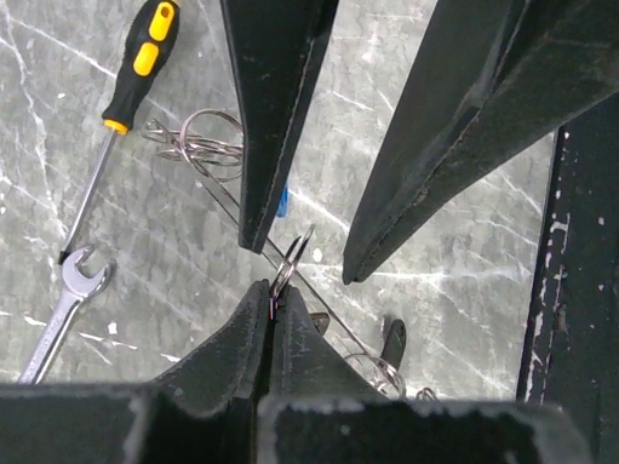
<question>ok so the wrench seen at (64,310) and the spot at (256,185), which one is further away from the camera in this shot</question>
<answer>That's the wrench seen at (64,310).</answer>
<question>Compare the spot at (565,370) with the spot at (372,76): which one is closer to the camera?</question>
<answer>The spot at (565,370) is closer to the camera.</answer>
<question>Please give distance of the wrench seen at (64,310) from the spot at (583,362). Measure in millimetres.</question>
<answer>approx 327mm</answer>
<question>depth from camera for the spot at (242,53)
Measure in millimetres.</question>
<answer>Depth: 80mm.</answer>
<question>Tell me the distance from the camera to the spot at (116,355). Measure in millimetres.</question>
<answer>I'd say 336mm.</answer>
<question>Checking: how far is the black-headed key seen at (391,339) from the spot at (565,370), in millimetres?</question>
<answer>They're about 102mm apart.</answer>
